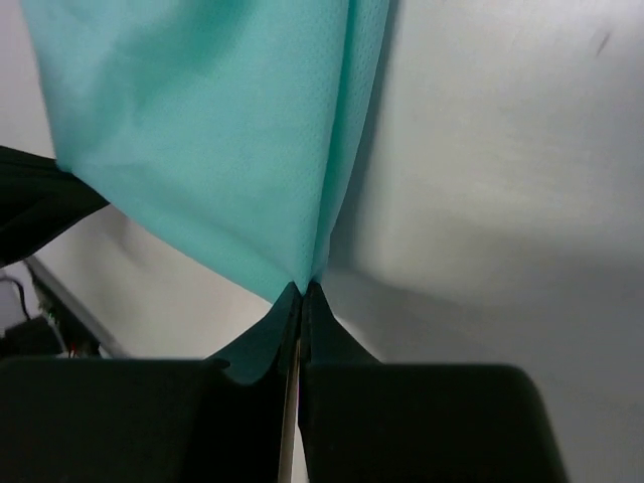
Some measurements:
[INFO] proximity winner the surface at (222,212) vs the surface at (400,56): The surface at (400,56)
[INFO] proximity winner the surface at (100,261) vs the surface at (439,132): The surface at (439,132)
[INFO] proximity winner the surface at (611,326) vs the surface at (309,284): The surface at (611,326)
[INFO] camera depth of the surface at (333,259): 15.4 centimetres
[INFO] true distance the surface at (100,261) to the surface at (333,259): 28.5 centimetres
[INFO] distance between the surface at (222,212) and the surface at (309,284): 5.3 centimetres
